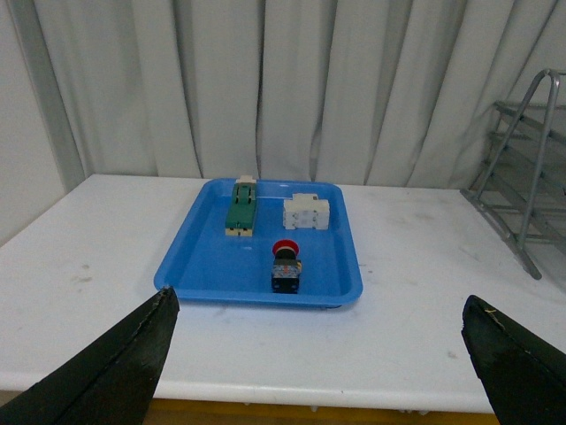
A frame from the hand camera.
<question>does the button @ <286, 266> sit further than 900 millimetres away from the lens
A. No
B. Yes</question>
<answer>A</answer>
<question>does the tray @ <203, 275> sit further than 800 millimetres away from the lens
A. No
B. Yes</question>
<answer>A</answer>
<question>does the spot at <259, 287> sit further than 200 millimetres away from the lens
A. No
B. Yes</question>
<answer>B</answer>
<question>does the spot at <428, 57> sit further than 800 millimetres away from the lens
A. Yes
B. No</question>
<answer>B</answer>
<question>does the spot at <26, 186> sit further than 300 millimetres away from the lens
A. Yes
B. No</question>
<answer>A</answer>
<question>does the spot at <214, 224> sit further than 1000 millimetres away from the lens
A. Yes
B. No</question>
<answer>B</answer>
